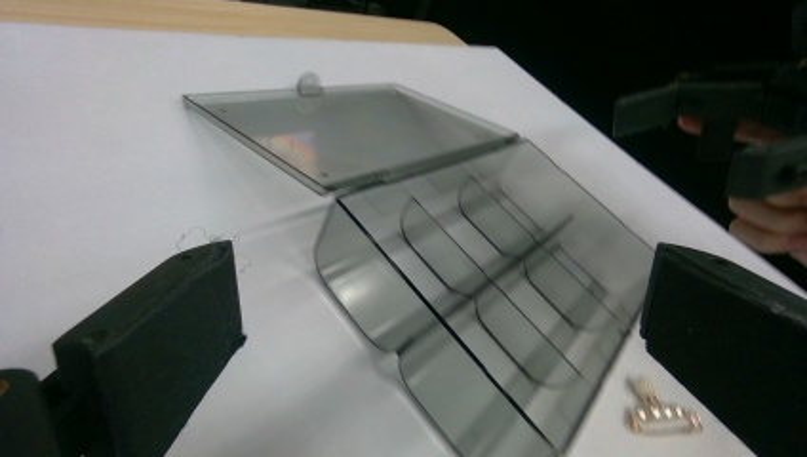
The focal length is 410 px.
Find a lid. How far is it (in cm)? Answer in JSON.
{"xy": [351, 138], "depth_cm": 27.4}
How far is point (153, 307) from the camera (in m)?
0.06
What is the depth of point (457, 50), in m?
0.50
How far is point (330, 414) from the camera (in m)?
0.15
